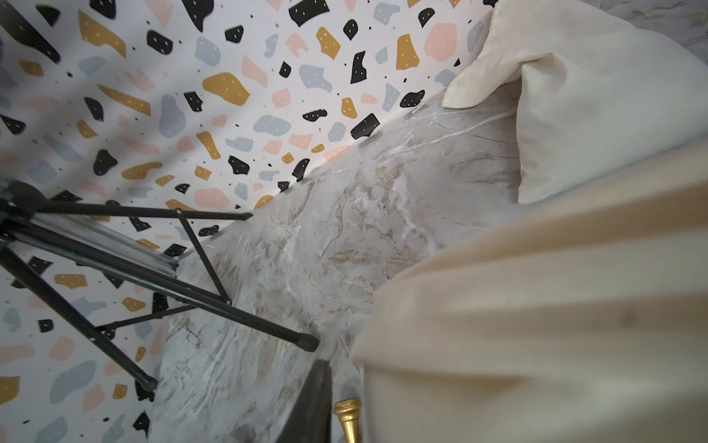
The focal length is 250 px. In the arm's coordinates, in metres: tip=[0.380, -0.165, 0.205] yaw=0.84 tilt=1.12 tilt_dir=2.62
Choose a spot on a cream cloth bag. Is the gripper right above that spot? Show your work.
Cream cloth bag: pixel (613, 102)
Where the gripper would land: (429, 398)
Gap right in the image ≈ 0.214 m
Gap up in the image ≈ 0.206 m
Image right, in the arm's axes = (cos(yaw), sin(yaw)) = (cos(0.84), sin(0.84)) = (0.667, 0.745)
Image up, in the arm's axes = (-sin(yaw), cos(yaw)) = (-0.745, 0.667)
Move = gap right × image right + gap up × image up = 0.214 × (0.667, 0.745) + 0.206 × (-0.745, 0.667) = (-0.011, 0.297) m
Target = tip + move = (0.380, -0.165) + (-0.011, 0.297) = (0.369, 0.132) m
Distance to move = √((-0.011)² + 0.297²) = 0.297 m
Lined up (within 0.02 m)? 0.297 ≥ 0.02, so no
